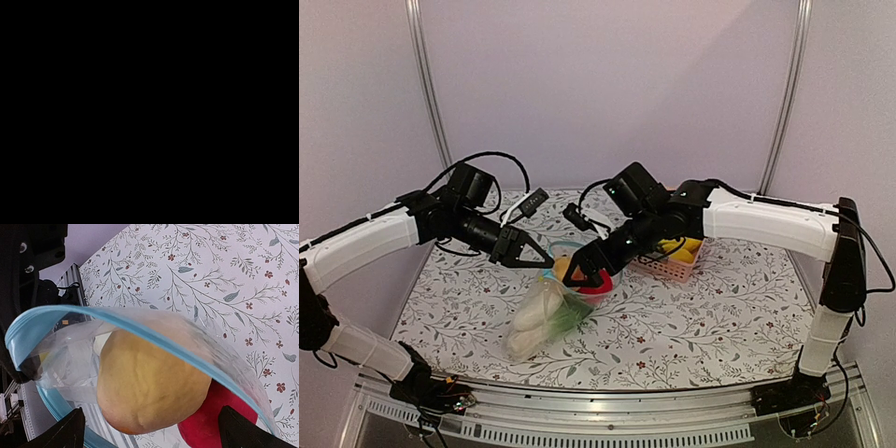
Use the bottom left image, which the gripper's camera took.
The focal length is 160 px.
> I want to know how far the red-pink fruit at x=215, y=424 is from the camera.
Estimated at 3.9 in.
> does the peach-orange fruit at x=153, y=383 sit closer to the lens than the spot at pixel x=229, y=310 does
yes
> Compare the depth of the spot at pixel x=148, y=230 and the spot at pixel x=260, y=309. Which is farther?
The spot at pixel x=148, y=230 is farther.
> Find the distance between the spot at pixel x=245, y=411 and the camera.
The camera is 4.0 in from the spot at pixel x=245, y=411.
